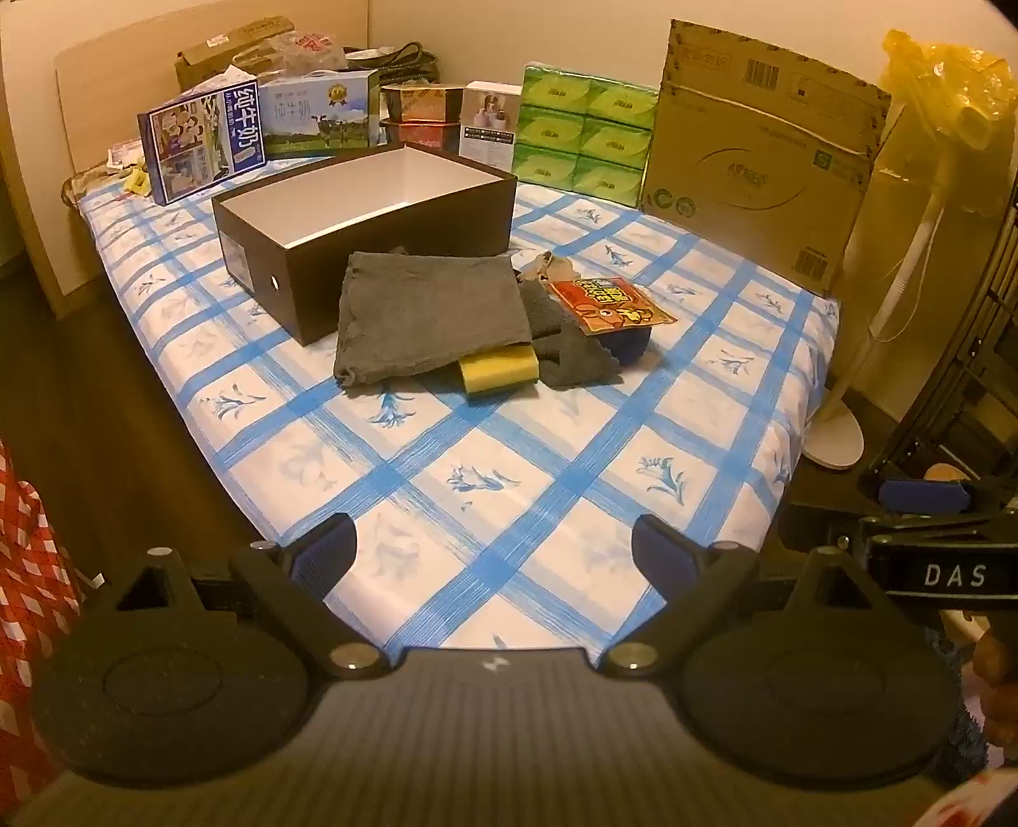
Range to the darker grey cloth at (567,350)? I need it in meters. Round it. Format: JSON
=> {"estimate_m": 0.46}
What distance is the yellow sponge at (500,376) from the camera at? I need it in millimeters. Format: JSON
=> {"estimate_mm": 433}
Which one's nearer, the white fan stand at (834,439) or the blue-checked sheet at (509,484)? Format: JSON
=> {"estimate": "blue-checked sheet"}
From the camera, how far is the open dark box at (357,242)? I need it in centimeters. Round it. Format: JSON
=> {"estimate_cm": 46}
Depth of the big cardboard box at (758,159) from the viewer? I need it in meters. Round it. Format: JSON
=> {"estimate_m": 0.63}
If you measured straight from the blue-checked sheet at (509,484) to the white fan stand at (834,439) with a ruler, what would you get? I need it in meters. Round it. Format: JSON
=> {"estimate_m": 1.14}
